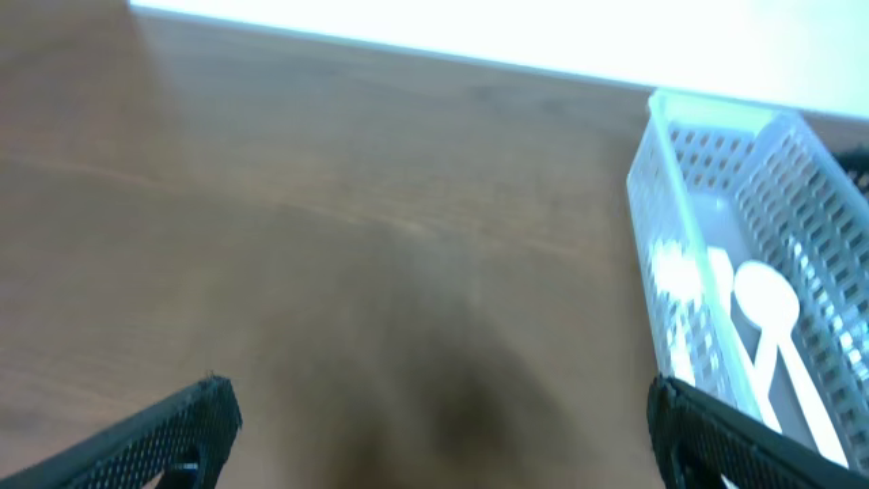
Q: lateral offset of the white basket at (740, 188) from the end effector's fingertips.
right by 28.8 centimeters
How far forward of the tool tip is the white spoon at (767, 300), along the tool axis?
20.5 centimeters
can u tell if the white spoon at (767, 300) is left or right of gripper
right
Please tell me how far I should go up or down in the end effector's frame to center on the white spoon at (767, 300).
down by 10.9 centimeters
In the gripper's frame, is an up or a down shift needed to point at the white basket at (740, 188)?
down
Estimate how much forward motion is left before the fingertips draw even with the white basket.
32.8 centimeters
